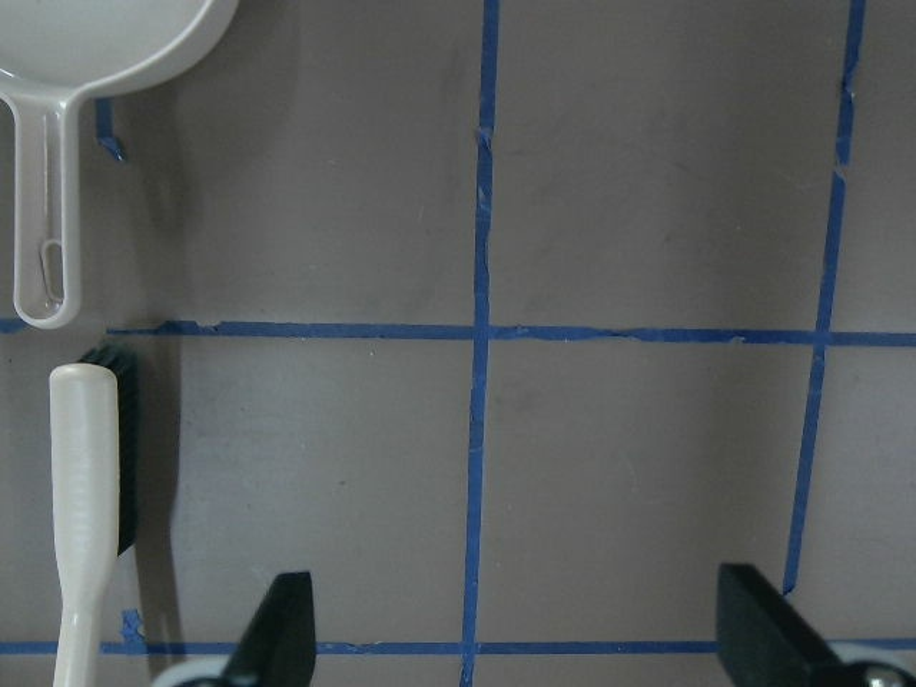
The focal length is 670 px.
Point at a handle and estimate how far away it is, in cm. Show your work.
Pixel: (46, 251)
Edges: (45, 97), (46, 328)
Span in the image = √((46 - 45)² + (328 - 97)²) = 231 px
Physical span ≈ 13.4 cm
Distance = focal length × physical span / span in the image = 670 × 13.4 / 231 = 38.9 cm
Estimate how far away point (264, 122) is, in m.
0.42
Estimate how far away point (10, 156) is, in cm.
42.1
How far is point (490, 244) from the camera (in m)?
0.44
